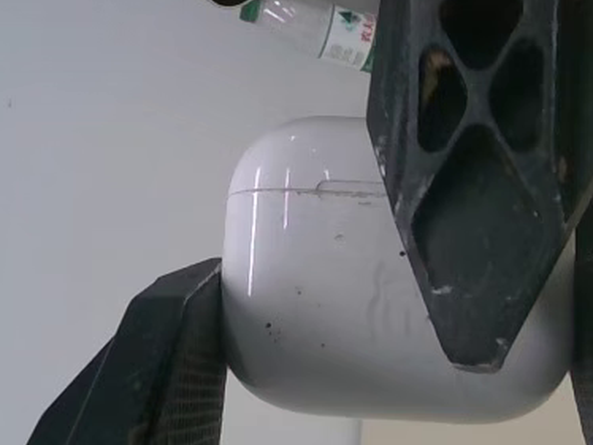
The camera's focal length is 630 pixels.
### The surface at (203, 322) and the surface at (501, 195): which is further from the camera?
[A] the surface at (501, 195)
[B] the surface at (203, 322)
B

### Estimate depth: the surface at (400, 121).
[A] 7 centimetres
[B] 15 centimetres
A

### depth from camera for the surface at (536, 243)
[A] 6 centimetres
[B] 9 centimetres
[C] 14 centimetres
A

### distance from camera to the surface at (547, 182)?
[A] 6 centimetres
[B] 13 centimetres
A

### How far is it from the surface at (203, 322) over to the surface at (501, 195)?
[A] 4 centimetres
[B] 6 centimetres
A

